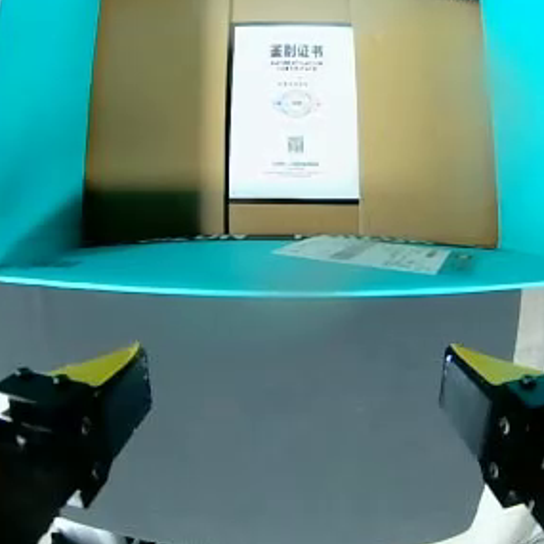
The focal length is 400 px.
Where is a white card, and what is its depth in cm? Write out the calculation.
Position in the image: (292, 121)
Endpoints: (230, 112), (355, 112)
Span in the image = 355 - 230 = 125 px
Physical span ~ 11.1 cm
Distance = focal length * physical span / span in the image = 400 * 11.1 / 125 = 35.5 cm
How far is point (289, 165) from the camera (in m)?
0.347
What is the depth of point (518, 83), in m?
0.294
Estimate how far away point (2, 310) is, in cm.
34.6
